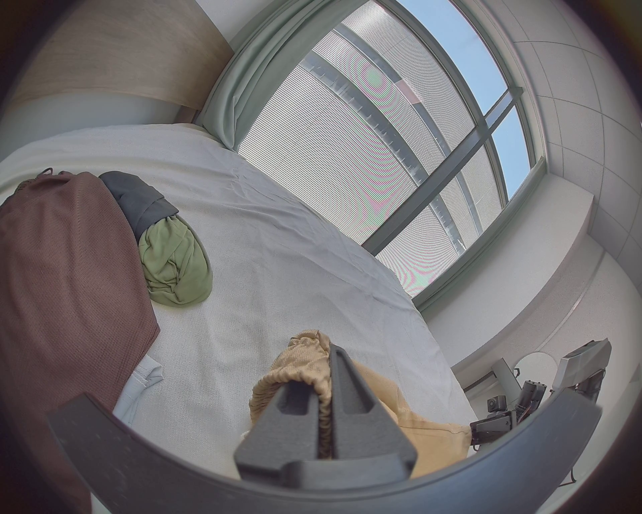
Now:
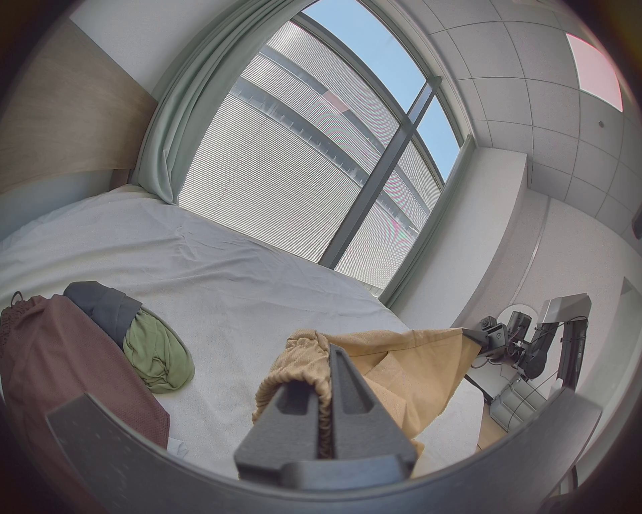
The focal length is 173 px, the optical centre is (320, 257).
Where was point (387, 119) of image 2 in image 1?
[461, 120]
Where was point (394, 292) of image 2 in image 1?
[428, 299]
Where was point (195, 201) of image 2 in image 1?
[254, 157]
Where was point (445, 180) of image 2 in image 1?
[510, 198]
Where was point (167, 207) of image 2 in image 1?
[226, 151]
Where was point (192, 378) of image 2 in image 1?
[203, 300]
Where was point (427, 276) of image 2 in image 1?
[466, 293]
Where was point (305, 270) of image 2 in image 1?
[348, 246]
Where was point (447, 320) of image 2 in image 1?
[470, 345]
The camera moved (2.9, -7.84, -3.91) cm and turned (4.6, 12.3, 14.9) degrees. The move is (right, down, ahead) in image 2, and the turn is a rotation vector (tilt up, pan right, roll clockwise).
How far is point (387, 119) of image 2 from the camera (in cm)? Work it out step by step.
Match in image 1: (461, 120)
Lens distortion: too large to triangulate
Depth by eye ≈ 130.9 cm
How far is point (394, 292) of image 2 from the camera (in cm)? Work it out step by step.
Match in image 1: (428, 299)
Lens distortion: too large to triangulate
Depth by eye ≈ 199.2 cm
